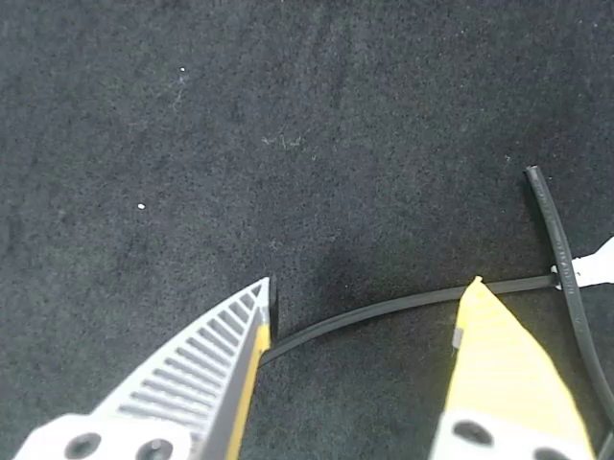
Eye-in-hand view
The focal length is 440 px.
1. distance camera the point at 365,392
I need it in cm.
15.9 cm
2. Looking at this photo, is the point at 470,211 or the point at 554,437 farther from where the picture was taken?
The point at 470,211
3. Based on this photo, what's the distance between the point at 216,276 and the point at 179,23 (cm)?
9.1 cm
